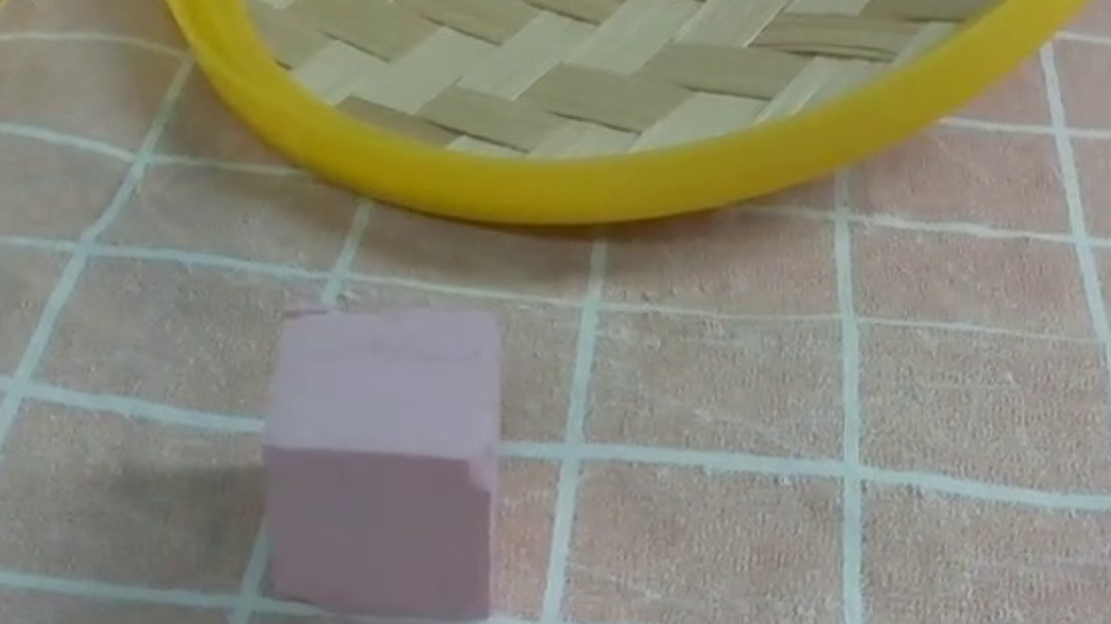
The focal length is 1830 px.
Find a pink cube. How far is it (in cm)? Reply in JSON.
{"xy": [380, 445], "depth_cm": 26.2}
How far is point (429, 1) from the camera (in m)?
0.408
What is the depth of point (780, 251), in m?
0.357
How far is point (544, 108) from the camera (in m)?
0.375
